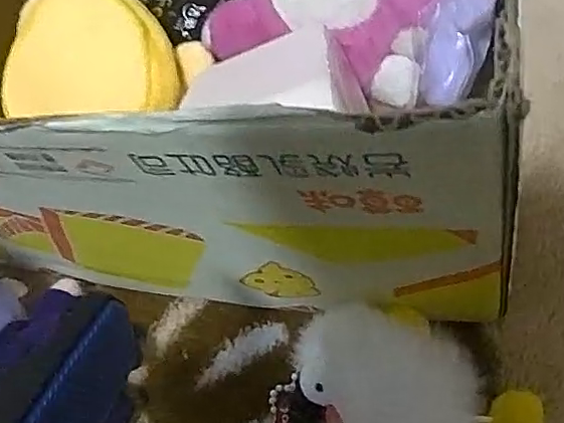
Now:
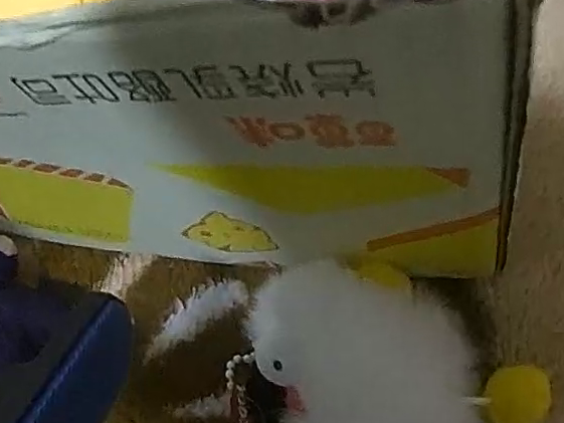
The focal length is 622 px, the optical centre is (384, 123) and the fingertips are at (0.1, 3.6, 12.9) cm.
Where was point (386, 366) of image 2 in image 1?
[408, 386]
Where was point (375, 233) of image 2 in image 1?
[402, 281]
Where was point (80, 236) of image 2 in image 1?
[144, 282]
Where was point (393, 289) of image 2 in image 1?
[415, 329]
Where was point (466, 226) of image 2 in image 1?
[474, 276]
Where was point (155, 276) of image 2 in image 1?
[206, 318]
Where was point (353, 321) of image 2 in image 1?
[382, 353]
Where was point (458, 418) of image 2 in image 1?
out of view
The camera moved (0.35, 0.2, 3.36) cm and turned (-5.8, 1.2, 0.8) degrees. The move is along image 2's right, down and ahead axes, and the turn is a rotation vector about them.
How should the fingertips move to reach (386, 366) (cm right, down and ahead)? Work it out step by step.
Match in image 1: (408, 386)
Lens distortion: too large to triangulate
Depth by eye ~ 12.1 cm
Right of the camera ~ 0.0 cm
Down from the camera ~ 5.0 cm
From the fingertips = (right, down, depth) - fingertips = (0.0, 5.0, 12.1) - (0.1, 3.6, 12.9) = (-0.1, 1.4, -0.8) cm
Is that point where the fingertips would close? maybe
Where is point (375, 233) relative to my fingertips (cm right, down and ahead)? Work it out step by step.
Match in image 1: (402, 281)
Lens distortion: too large to triangulate
Depth by eye ~ 13.0 cm
Right of the camera = (x - centre x) * depth / focal length = (375 - 384) * 13.0 / 622 = -0.2 cm
Down from the camera = (y - centre y) * depth / focal length = (233 - 123) * 13.0 / 622 = 2.3 cm
From the fingertips = (right, down, depth) - fingertips = (-0.2, 2.3, 13.0) - (0.1, 3.6, 12.9) = (-0.3, -1.3, 0.1) cm
Is that point where the fingertips would close? maybe
